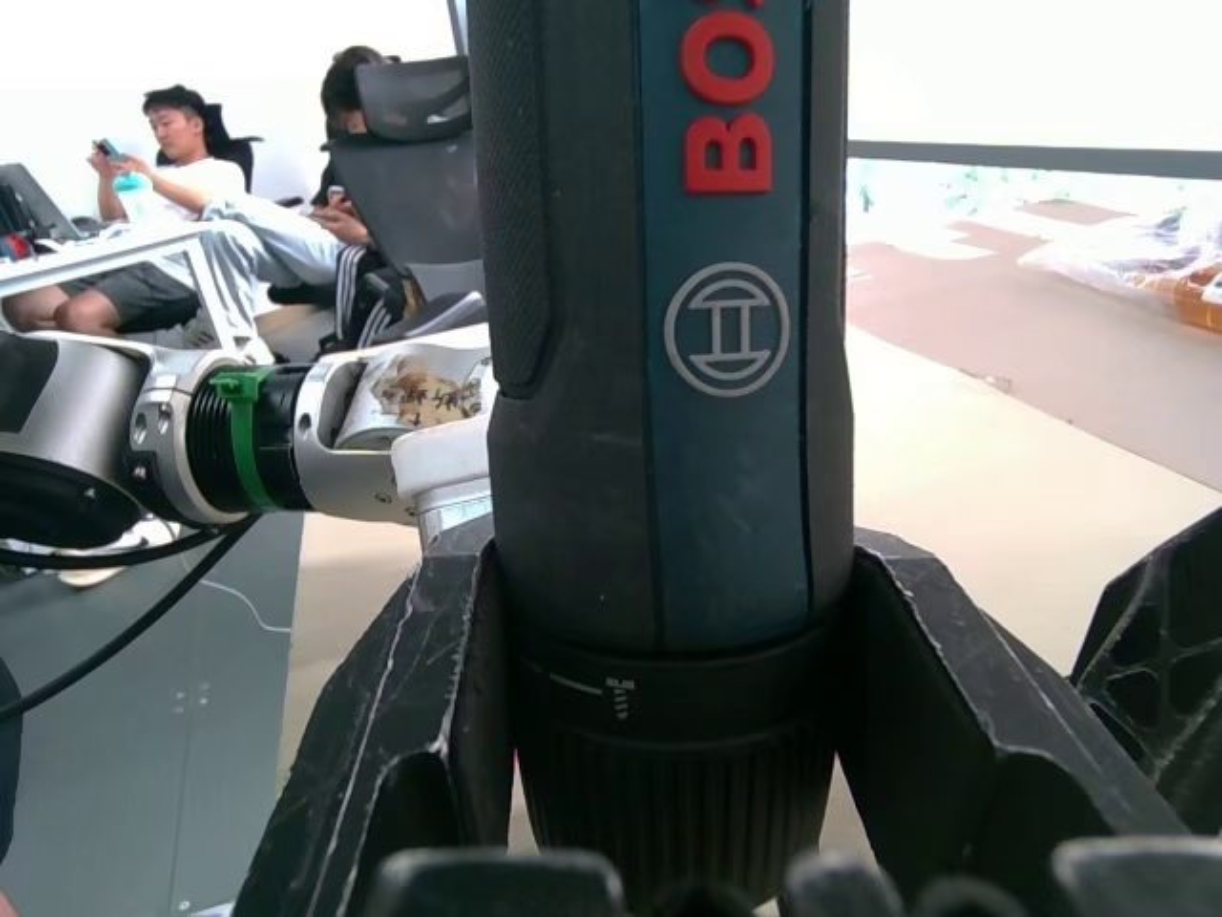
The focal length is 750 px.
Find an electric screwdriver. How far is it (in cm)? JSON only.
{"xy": [663, 161], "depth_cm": 6.0}
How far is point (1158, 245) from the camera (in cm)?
54.0
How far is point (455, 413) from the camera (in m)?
0.260
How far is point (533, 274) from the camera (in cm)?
6.5
